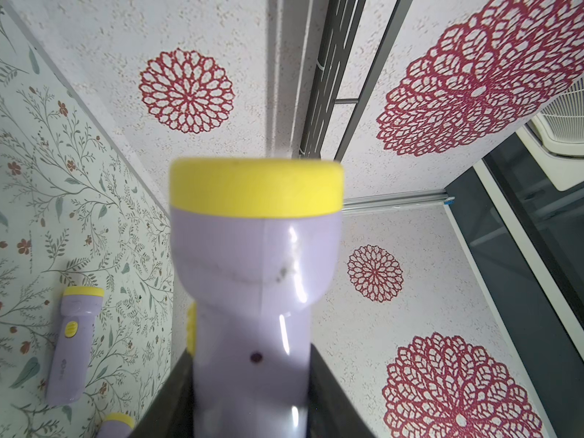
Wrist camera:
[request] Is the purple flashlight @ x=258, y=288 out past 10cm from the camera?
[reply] no
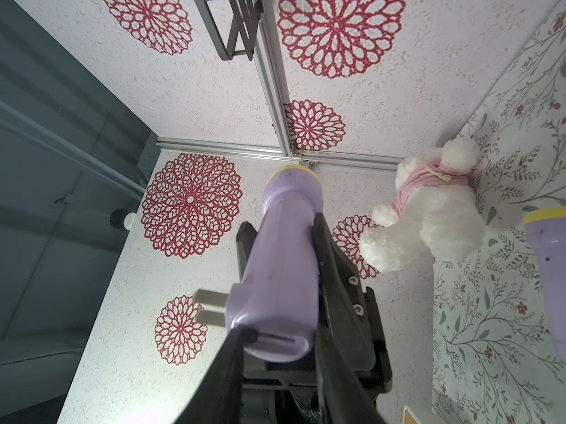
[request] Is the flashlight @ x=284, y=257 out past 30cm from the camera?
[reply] no
